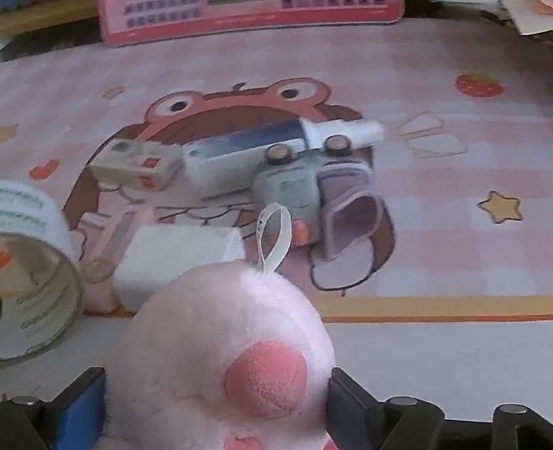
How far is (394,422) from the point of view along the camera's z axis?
3.63 inches

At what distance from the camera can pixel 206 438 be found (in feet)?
0.355

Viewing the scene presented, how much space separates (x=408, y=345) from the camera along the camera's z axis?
20.8 cm

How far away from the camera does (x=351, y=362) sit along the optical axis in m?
0.206

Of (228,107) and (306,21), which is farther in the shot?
(306,21)

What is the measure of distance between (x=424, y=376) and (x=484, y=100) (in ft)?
0.752

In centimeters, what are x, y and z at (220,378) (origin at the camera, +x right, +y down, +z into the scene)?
(-1.2, 3.4, 10.8)

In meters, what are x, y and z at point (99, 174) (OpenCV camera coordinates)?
(-0.116, -0.035, 0.319)

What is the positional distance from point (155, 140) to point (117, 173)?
2.01 inches

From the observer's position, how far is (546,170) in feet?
0.911

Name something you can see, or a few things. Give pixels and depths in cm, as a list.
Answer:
- pink plush pig (229, 382): 10.7 cm

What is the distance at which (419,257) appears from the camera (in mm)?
243

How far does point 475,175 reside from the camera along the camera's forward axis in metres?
0.282

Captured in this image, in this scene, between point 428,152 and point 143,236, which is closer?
point 143,236

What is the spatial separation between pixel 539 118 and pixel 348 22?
0.215m

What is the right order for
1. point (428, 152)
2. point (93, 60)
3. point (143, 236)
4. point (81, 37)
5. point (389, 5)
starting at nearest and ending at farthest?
point (143, 236)
point (428, 152)
point (389, 5)
point (93, 60)
point (81, 37)

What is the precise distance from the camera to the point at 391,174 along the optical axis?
292 millimetres

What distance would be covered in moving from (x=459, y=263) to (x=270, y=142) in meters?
0.119
